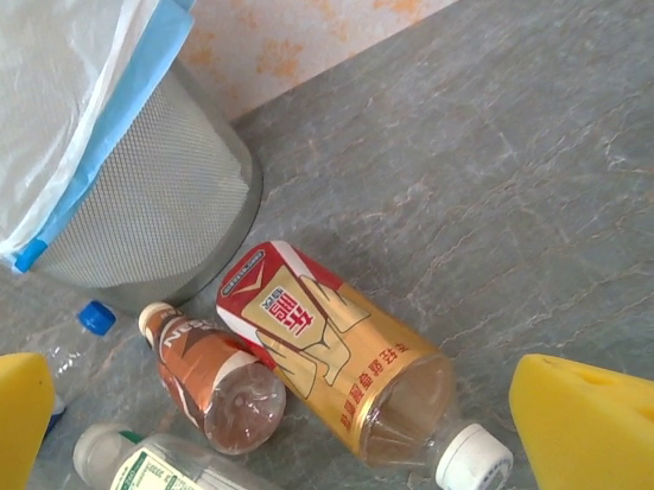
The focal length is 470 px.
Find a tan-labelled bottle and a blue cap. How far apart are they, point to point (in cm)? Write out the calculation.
Tan-labelled bottle: pixel (379, 383), depth ≈ 20.4 cm
Blue cap: pixel (94, 317), depth ≈ 40.4 cm
Offset across the image ≈ 20.7 cm
Depth offset = 40.4 − 20.4 = 20.0 cm
Total distance = √(offset across the image² + depth offset²) = √(20.7² + 20.0²) = 28.8 cm
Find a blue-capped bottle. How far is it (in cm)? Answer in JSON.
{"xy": [70, 347], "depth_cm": 48.1}
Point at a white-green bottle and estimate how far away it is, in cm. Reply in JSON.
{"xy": [124, 451], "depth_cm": 29.2}
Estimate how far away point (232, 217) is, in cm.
41.1
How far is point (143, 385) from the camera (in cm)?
38.5
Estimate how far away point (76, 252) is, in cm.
31.0
